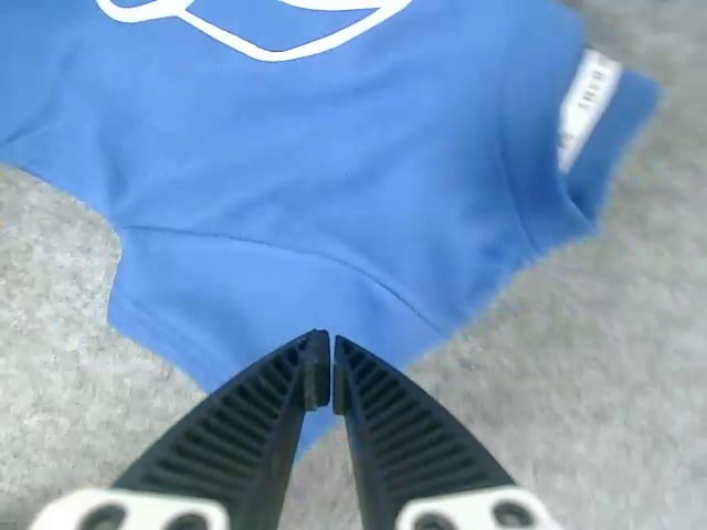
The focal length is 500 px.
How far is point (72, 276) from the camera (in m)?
0.217
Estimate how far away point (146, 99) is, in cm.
18.8
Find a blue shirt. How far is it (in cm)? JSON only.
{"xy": [320, 167], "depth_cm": 19.9}
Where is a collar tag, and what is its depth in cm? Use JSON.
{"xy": [579, 98], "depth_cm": 18.8}
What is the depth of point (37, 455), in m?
0.254
